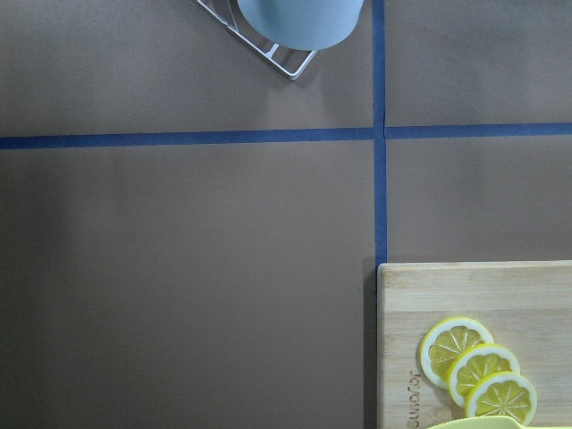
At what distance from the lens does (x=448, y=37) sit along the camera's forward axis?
1.091 feet

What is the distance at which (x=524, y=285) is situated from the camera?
328 millimetres

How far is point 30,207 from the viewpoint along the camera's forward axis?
1.119ft

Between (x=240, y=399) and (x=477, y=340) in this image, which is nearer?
(x=477, y=340)

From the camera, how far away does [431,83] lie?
335mm

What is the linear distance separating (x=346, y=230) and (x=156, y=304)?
168 millimetres

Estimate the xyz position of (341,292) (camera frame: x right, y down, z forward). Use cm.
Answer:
(4.6, 6.3, 34.3)

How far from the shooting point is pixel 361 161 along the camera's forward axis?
33.8 centimetres

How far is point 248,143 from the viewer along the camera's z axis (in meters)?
0.338

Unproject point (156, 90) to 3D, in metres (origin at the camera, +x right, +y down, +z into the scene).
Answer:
(-0.105, -0.102, 0.336)

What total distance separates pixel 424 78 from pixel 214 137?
175mm

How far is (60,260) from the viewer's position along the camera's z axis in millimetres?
343

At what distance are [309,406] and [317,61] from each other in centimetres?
28.4

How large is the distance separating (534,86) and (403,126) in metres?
0.110

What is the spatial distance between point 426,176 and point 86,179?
278 millimetres

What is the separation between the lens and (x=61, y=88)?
1.103ft

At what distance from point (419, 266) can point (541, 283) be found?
0.097 m

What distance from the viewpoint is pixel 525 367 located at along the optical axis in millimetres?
333

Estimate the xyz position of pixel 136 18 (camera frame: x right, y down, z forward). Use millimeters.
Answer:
(-120, -160, 333)
